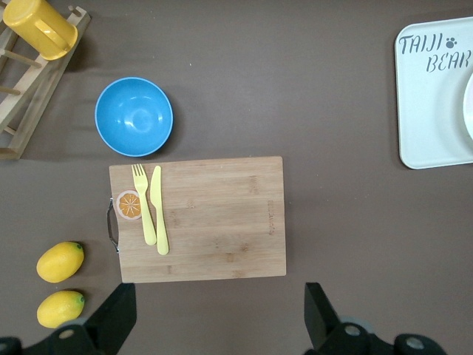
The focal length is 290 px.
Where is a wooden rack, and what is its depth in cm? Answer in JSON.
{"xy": [33, 90], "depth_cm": 47.7}
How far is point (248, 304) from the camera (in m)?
0.588
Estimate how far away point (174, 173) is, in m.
0.543
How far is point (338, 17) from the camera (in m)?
0.522
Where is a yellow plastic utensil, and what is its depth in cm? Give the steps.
Location: (140, 179)
Edge pixels: (137, 164), (151, 245)
Span in pixels = sqrt((151 - 137)^2 + (245 - 164)^2) = 82 px
Physical span ≈ 15.7 cm
Depth = focal length * physical span / span in pixels = 290 * 15.7 / 82 = 55.5 cm
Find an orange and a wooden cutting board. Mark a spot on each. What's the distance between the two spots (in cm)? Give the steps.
Orange: pixel (128, 207), depth ≈ 54.7 cm
Wooden cutting board: pixel (224, 203), depth ≈ 54.9 cm
Offset across the image ≈ 18.3 cm
Depth offset = 54.9 - 54.7 = 0.2 cm
Total distance = sqrt(offset across the image^2 + depth offset^2) = sqrt(18.3^2 + 0.2^2) = 18.3 cm
